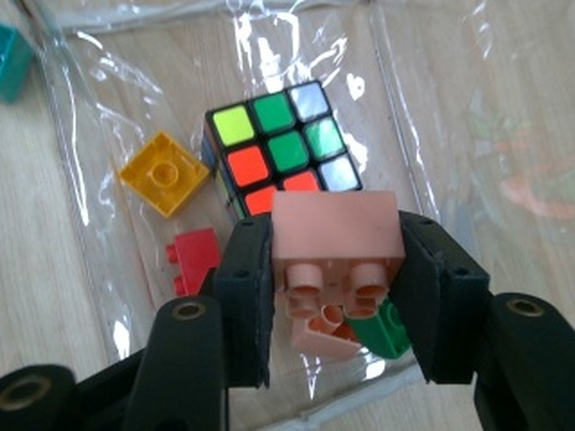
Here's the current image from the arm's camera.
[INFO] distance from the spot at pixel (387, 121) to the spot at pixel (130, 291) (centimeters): 18
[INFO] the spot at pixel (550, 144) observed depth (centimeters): 28
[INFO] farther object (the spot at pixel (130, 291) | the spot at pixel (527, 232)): spot at pixel (527, 232)
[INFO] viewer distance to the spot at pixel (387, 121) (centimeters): 25
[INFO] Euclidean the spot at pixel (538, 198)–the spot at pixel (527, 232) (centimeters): 3
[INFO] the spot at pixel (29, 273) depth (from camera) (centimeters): 20
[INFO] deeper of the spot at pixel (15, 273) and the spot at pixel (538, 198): spot at pixel (538, 198)
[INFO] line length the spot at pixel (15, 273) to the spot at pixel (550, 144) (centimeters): 34
